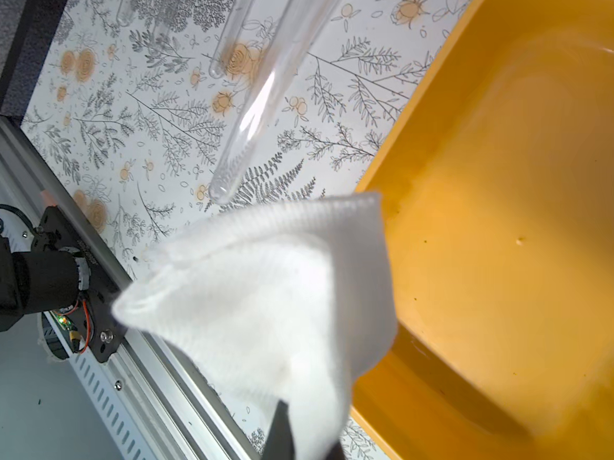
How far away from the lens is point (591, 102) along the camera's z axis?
20.2 centimetres

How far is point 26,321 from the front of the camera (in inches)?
18.34

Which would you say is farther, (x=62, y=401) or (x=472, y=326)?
(x=62, y=401)

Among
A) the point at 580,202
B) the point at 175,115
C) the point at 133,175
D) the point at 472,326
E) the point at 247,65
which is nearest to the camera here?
the point at 580,202

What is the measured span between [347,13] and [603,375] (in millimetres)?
273

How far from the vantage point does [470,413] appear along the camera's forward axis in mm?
227

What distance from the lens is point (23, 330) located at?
46.8 cm

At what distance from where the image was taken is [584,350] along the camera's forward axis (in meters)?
0.203

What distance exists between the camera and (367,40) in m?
0.264

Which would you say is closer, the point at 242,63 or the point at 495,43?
the point at 495,43

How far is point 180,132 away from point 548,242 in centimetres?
31.7

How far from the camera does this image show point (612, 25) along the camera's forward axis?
18.8 centimetres

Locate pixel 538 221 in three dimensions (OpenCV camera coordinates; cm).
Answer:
(13.7, -0.5, 21.3)

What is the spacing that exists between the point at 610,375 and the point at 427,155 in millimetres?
147

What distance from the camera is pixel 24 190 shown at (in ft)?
1.586

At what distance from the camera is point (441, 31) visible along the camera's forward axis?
9.45 inches

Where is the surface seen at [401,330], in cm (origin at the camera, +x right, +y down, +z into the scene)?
(6.4, 6.4, 24.7)

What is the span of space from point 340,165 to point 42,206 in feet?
1.391

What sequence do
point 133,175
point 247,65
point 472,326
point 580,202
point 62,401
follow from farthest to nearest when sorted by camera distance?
1. point 62,401
2. point 133,175
3. point 247,65
4. point 472,326
5. point 580,202

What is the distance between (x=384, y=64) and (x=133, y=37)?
297 millimetres

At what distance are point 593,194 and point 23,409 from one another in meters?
0.639

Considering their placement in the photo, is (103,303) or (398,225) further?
(103,303)

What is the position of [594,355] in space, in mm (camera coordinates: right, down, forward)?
(158, 64, 201)
